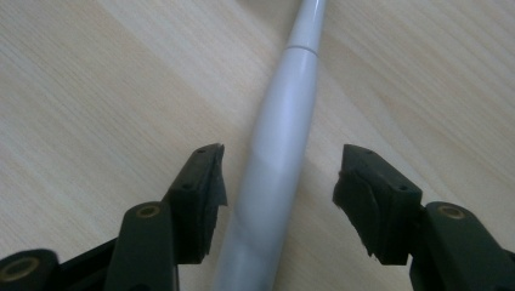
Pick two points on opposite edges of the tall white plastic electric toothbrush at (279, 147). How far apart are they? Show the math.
Real size ≈ 2.5 cm
Opposite edges: (251, 140), (304, 154)
Size in pixels = √((304 − 251)² + (154 − 140)²) = 55 px
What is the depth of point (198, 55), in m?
0.137
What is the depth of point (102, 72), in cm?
13.3
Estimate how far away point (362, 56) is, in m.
0.142
